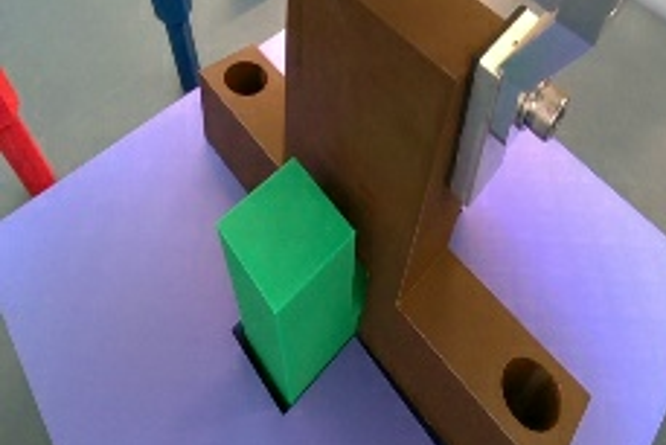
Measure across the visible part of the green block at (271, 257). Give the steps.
Actual size: about 5.9 cm
Endpoints: (232, 208), (342, 344)
Size in the image = sqrt((342 - 232)^2 + (344 - 208)^2) = 175 px
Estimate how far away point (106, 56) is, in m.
0.33
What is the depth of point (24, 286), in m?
0.18
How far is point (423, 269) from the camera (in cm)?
16.4
